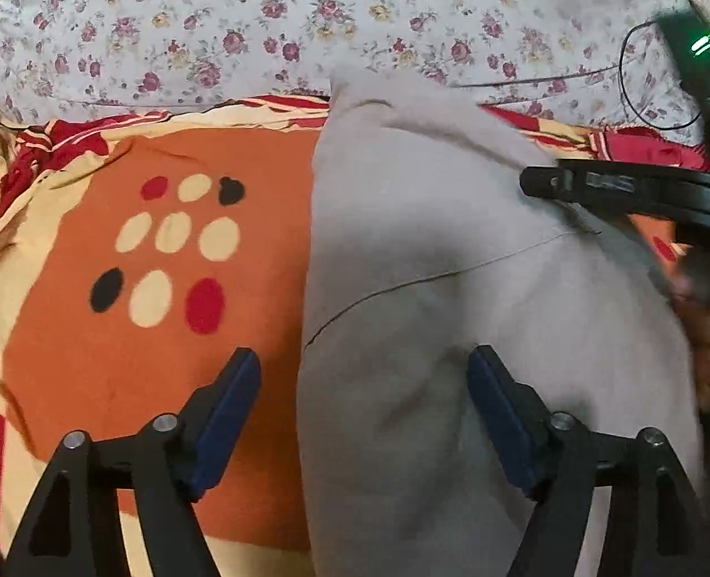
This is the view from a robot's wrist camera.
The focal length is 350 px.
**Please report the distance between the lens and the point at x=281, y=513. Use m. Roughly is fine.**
~0.13 m

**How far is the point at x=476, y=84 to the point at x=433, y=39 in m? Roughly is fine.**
~0.07 m

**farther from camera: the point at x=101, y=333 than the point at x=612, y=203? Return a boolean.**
true

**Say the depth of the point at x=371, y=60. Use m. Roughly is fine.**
~0.32 m

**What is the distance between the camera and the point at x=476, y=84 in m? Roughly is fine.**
~0.34 m

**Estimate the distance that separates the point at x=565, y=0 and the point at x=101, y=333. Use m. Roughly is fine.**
~0.63 m

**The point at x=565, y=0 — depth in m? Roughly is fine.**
~0.29 m

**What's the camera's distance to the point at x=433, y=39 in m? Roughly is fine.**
~0.31 m

